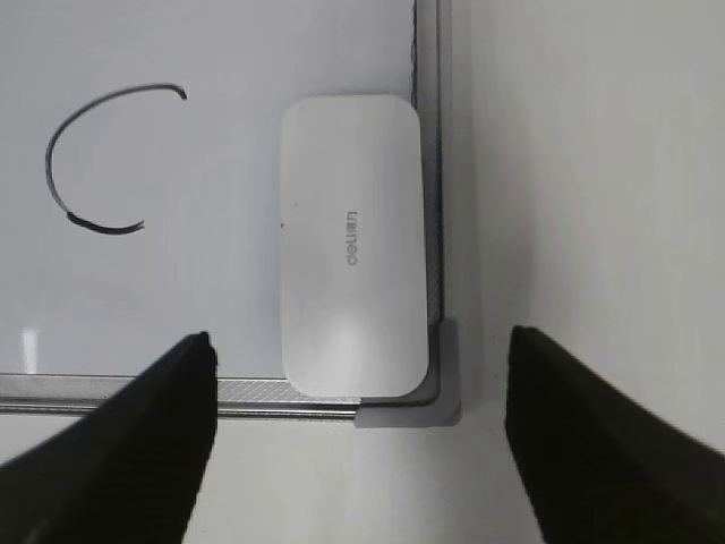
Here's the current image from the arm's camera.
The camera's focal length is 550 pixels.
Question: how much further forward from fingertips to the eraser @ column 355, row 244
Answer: The eraser @ column 355, row 244 is 0.114 meters ahead.

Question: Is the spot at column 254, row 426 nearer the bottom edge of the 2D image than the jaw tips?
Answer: Yes.

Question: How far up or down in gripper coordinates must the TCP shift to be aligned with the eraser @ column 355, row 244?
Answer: Shift 0.021 meters down.

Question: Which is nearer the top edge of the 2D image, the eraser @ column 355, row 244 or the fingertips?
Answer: The eraser @ column 355, row 244 is closer to the top edge than the fingertips.

